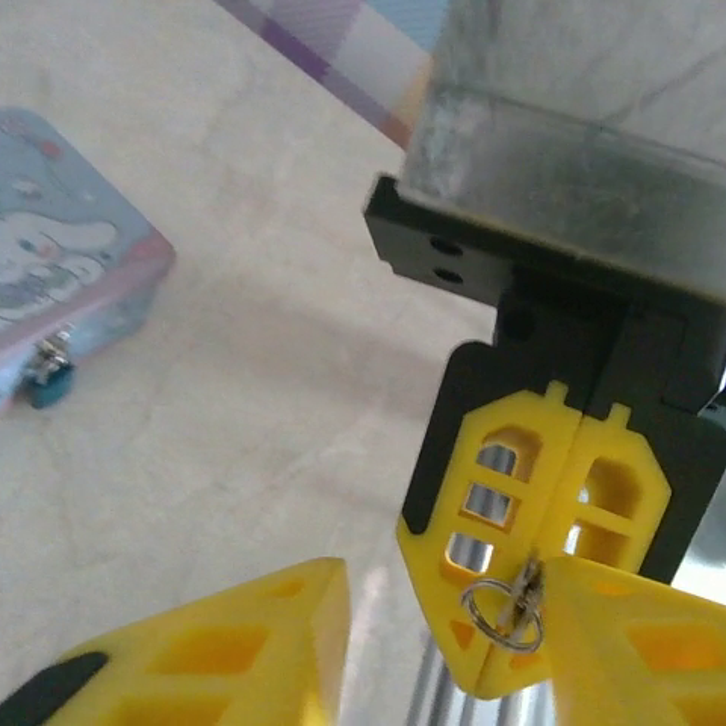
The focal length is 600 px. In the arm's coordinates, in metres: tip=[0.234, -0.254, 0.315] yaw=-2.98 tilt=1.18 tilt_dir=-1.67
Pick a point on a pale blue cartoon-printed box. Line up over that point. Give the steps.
Pale blue cartoon-printed box: at (67, 263)
Going straight down, the gripper lands: below the picture
Error right in the picture ≈ -0.105 m
Error up in the picture ≈ 0.209 m
Picture right, in the arm's axes = (cos(yaw), sin(yaw)) = (cos(-2.98), sin(-2.98)) = (-0.987, -0.161)
Picture up, in the arm's axes = (-sin(yaw), cos(yaw)) = (0.161, -0.987)
Move = error right × picture right + error up × picture up = -0.105 × (-0.987, -0.161) + 0.209 × (0.161, -0.987) = (0.137, -0.189) m
New position = tip + move = (0.234, -0.254) + (0.137, -0.189) = (0.371, -0.443) m
Length of the move = √(0.137² + (-0.189)²) = 0.233 m
Lined up to begin with (within 0.02 m)? 0.233 ≥ 0.02, so no
